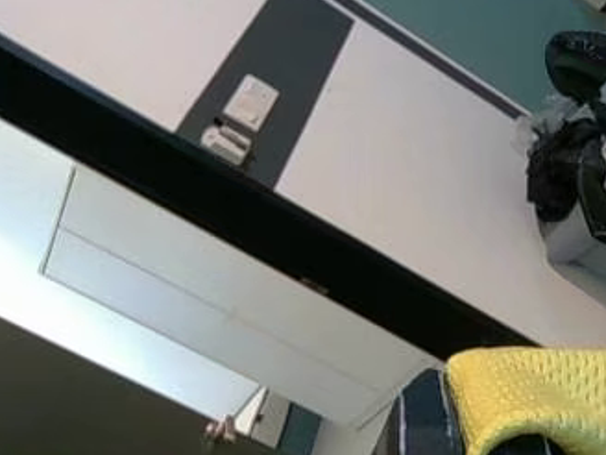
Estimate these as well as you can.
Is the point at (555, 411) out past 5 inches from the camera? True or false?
false
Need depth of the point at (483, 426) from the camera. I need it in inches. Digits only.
3.1
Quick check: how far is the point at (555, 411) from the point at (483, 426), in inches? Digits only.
0.3
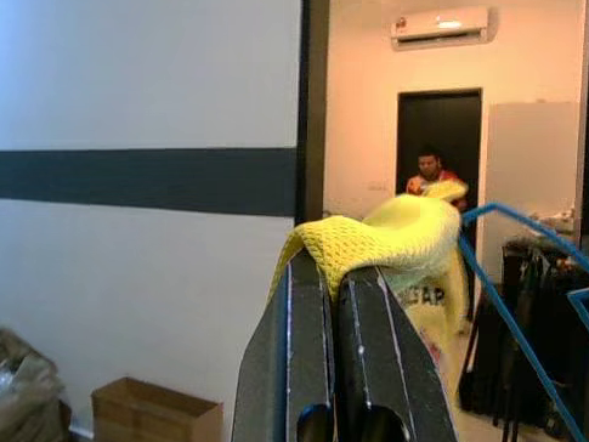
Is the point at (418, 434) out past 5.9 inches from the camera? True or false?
false
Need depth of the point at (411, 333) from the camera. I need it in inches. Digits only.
3.0
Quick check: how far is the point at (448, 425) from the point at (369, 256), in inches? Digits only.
1.3
